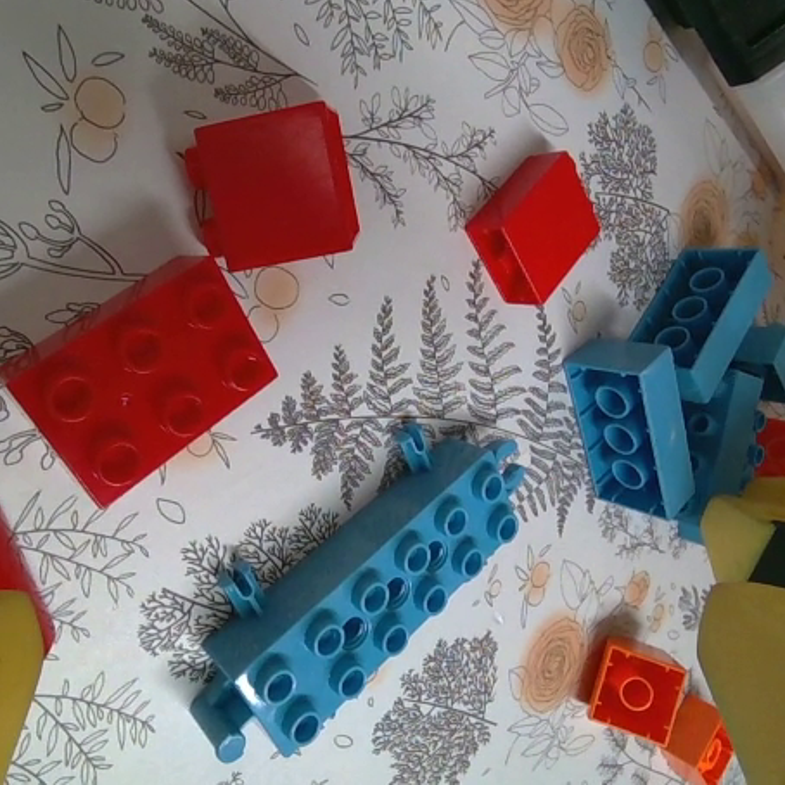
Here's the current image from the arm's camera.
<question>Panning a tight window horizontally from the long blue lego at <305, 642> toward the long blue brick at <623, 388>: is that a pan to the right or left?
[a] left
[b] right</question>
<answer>b</answer>
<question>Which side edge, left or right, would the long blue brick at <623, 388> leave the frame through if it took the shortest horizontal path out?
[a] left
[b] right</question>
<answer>b</answer>
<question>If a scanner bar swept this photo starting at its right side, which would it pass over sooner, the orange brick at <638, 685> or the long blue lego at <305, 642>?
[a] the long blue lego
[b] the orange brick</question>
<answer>b</answer>
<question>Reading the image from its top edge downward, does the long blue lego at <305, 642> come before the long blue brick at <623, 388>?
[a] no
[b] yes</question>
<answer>a</answer>
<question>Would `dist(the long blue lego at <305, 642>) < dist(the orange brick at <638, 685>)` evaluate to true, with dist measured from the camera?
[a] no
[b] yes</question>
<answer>b</answer>
